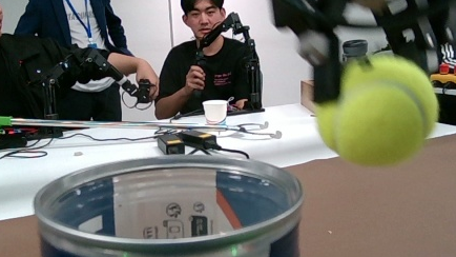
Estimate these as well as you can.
Query: What's the minimum gripper opening that fits around the ball seen at 378,109? Reply in plain English.
Result: The estimated width of the ball seen at 378,109 is 2.5 inches.
Query: Tell me how far into the scene the ball seen at 378,109 sits, measured from the camera. Reply in plain English.
Result: The distance from the camera to the ball seen at 378,109 is 9.9 inches.
